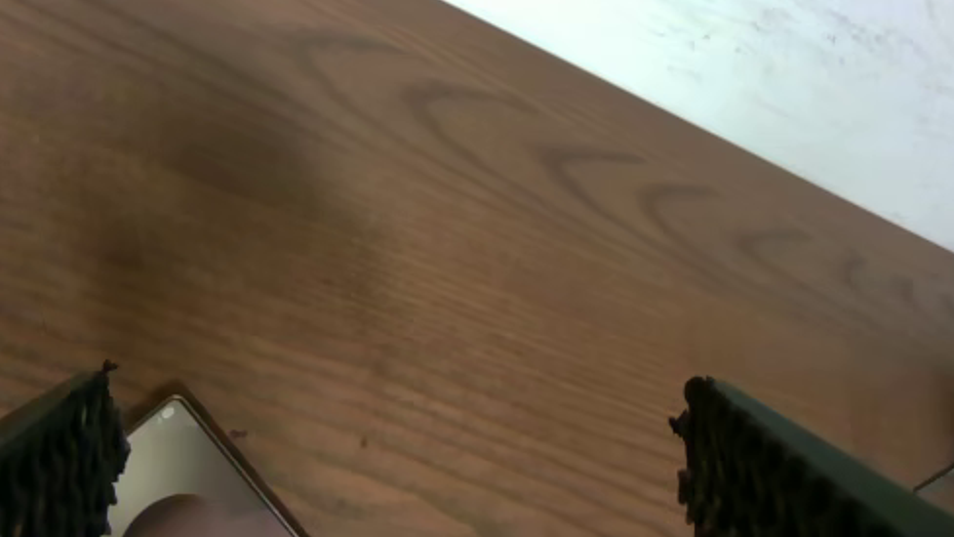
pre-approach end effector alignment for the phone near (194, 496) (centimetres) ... left 9.4, down 16.1
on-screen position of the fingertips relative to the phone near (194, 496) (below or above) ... above
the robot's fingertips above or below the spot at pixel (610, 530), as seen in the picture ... above
